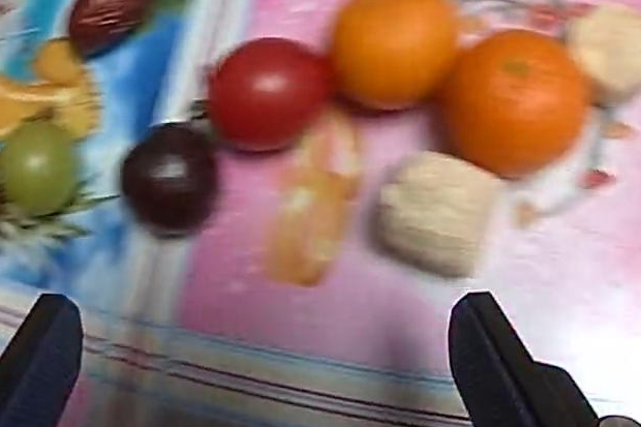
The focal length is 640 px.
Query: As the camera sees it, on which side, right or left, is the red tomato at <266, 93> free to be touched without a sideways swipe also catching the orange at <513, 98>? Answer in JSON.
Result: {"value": "left"}
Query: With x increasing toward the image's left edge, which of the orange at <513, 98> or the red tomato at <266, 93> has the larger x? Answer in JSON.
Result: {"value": "the red tomato"}
